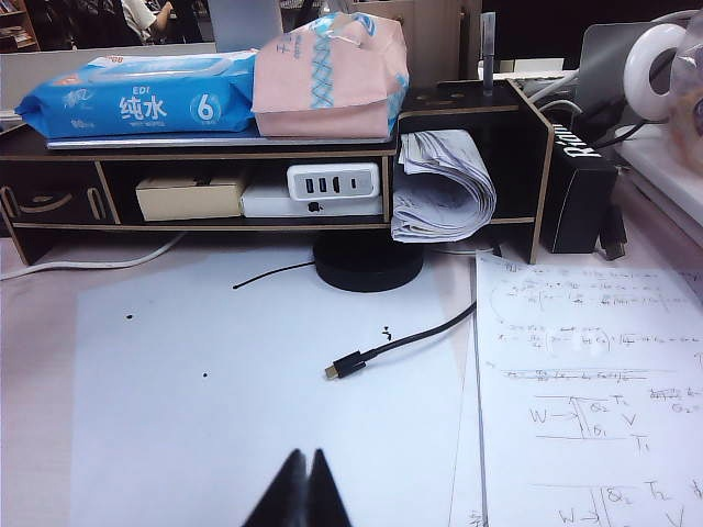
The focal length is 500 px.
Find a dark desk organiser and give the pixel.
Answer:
(276, 165)

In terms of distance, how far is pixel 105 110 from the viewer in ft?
1.33

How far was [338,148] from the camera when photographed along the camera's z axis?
39.7 centimetres

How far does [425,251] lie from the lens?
46.5cm

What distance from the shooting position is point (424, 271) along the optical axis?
437mm

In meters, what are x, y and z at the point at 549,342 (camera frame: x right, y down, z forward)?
(0.133, 0.055, 0.346)

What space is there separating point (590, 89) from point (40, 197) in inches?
23.07

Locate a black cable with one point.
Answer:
(395,342)

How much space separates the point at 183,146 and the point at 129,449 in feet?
0.77

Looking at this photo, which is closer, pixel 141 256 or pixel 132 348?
pixel 132 348

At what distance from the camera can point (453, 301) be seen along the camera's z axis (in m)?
0.40

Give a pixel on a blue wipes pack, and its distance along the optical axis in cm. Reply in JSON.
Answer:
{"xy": [144, 104], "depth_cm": 40.1}

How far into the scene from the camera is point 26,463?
0.28m

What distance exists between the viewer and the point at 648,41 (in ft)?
1.55

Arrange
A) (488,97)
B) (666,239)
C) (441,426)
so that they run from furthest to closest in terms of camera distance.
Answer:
1. (488,97)
2. (666,239)
3. (441,426)

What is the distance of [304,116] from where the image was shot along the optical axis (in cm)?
38.1

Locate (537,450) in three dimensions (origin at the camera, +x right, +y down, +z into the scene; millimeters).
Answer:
(96, 101, 269)

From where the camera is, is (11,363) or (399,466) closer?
(399,466)

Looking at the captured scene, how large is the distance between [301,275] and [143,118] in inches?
7.13

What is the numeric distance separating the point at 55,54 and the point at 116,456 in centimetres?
52.8
